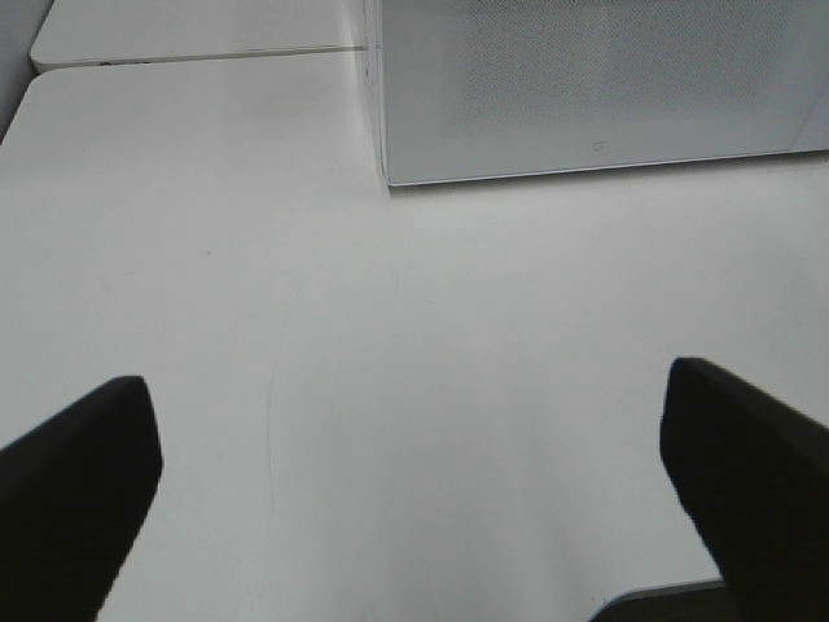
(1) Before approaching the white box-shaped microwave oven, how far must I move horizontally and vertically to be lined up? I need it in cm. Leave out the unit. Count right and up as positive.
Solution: 6.2, 3.9
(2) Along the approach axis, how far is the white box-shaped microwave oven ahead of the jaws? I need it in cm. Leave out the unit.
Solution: 39.3
